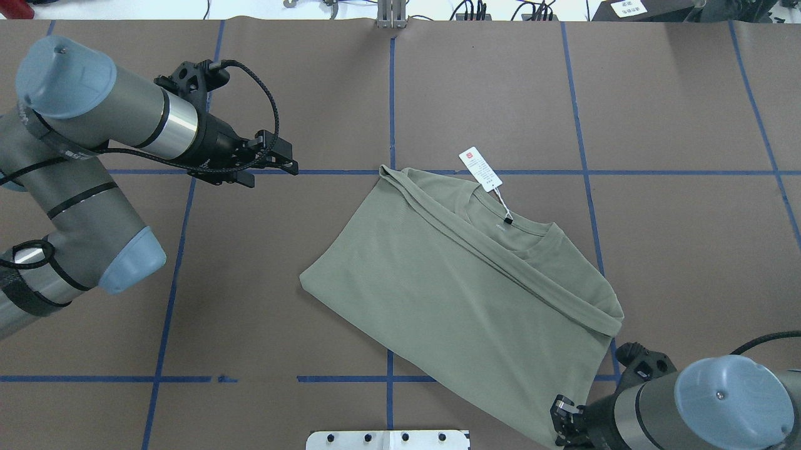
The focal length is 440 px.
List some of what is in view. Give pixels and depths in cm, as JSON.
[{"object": "aluminium frame post", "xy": [390, 14], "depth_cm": 99.1}, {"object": "red object at corner", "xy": [12, 9], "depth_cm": 112.0}, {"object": "metal clamp bracket", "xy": [333, 4], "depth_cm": 119.0}]
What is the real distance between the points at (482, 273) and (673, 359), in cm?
36.2
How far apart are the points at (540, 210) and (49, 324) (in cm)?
93.3
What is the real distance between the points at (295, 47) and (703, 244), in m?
0.96
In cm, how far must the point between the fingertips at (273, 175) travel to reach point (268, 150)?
11.5
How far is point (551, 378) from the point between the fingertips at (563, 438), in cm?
11.6
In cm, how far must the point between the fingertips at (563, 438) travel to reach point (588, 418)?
13.9
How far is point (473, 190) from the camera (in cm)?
88.1
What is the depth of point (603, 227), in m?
0.86
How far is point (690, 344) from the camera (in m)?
0.79
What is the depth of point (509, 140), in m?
0.93
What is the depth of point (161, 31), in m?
1.03
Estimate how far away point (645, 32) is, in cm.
103.2
